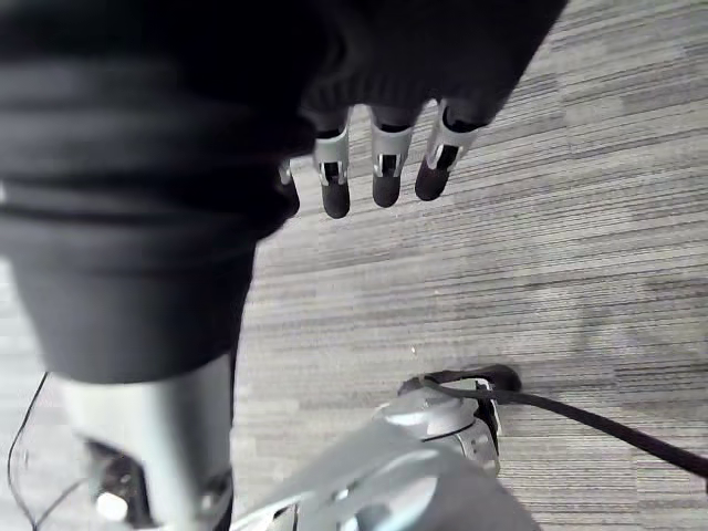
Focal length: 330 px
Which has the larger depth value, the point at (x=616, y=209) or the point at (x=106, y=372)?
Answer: The point at (x=616, y=209) lies farther out.
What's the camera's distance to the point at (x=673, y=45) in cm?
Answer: About 46.3cm.
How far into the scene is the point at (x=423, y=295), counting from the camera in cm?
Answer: The depth is 53.2cm.
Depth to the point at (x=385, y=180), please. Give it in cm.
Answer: That's 17.8cm.
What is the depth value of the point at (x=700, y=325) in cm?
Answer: I'd say 42.1cm.
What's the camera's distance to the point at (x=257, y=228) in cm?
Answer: The point at (x=257, y=228) sits about 6.2cm away.
